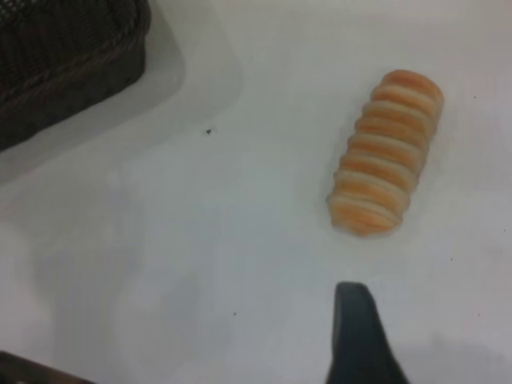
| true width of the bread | 6.2 cm |
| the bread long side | 14.1 cm |
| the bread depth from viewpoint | 37.8 cm |
